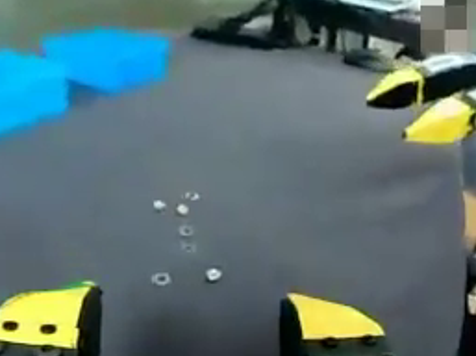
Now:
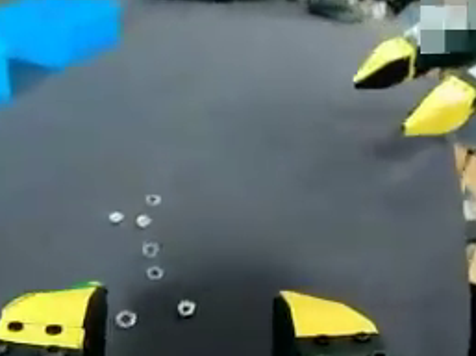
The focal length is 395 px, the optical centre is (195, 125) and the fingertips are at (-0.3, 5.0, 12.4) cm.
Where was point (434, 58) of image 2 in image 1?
[440, 84]
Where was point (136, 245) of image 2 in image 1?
[174, 228]
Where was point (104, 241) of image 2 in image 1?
[145, 225]
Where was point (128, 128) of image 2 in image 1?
[172, 144]
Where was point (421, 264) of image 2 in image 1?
[423, 280]
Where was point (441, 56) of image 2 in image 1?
[447, 82]
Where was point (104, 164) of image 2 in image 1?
[149, 169]
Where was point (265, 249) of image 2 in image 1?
[283, 257]
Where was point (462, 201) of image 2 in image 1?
[471, 234]
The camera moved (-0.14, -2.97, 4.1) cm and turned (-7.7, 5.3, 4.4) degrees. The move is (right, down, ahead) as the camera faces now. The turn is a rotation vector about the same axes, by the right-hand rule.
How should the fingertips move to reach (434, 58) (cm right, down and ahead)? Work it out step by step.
Match in image 1: (440, 84)
Lens distortion: too large to triangulate
Estimated depth ~ 24.9 cm
Right of the camera ~ 17.6 cm
Down from the camera ~ -4.9 cm
Offset = (right, down, depth) - fingertips = (17.6, -4.9, 24.9) - (-0.3, 5.0, 12.4) = (17.9, -9.9, 12.5) cm
Would closing now pinch that exact spot? no
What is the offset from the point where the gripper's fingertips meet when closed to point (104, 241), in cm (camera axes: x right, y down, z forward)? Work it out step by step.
Match in image 1: (145, 225)
Lens distortion: small
Corrected for the turn = (145, 225) rotated by (7.7, -5.3, -4.4) degrees = (115, 176)
Parallax in y = 176 - 241 = -65 px
Pixels from centre = 176 - 125 = 51 px
Depth = (focal length * move down - pixels from centre * move ahead) / parallax = (395 * (-2.97) - 51 * 4.1) / (-65) = (-1173.15 - 209.1) / (-65) = -1382.25 / (-65) = 21.3 cm
Right of the camera ~ -5.1 cm
Down from the camera ~ 6.6 cm
Offset = (right, down, depth) - fingertips = (-5.1, 6.6, 21.3) - (-0.3, 5.0, 12.4) = (-4.8, 1.6, 8.9) cm
Would closing now pinch that exact spot? no
